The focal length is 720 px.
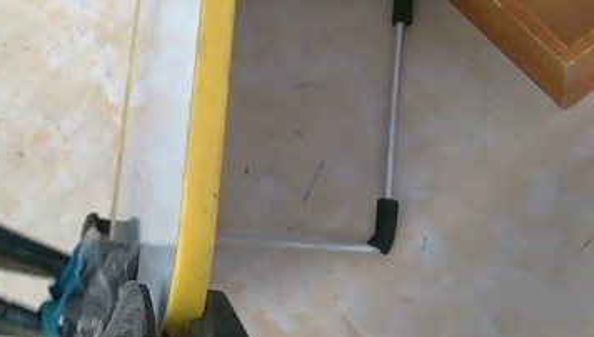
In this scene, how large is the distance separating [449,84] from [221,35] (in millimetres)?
257

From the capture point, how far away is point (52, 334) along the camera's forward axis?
194 millimetres

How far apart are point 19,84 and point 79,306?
0.321 m

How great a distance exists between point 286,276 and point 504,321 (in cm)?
10.6

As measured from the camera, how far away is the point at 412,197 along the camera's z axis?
36.5 cm

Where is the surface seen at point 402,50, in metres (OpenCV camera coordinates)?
(0.054, -0.061, 0.392)

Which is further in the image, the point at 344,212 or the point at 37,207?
the point at 37,207

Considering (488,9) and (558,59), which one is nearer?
(558,59)

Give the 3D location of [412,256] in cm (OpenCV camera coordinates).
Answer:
(5.5, 4.3, 35.5)

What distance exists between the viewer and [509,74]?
1.215 feet

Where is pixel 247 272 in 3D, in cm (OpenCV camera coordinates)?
(-2.7, 5.5, 37.8)

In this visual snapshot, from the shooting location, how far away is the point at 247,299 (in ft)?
1.226

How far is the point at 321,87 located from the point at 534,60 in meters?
0.110

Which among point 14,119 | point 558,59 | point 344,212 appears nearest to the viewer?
point 558,59

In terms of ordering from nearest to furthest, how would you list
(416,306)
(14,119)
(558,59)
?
(558,59) → (416,306) → (14,119)

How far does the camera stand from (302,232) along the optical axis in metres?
0.376

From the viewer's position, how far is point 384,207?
364 millimetres

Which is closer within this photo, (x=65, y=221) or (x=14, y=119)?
(x=65, y=221)

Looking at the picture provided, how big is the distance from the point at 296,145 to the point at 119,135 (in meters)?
0.115

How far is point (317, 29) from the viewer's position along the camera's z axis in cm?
41.2

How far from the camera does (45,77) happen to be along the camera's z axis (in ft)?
1.533

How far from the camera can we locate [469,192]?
0.357 meters

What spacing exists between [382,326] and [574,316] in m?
0.083
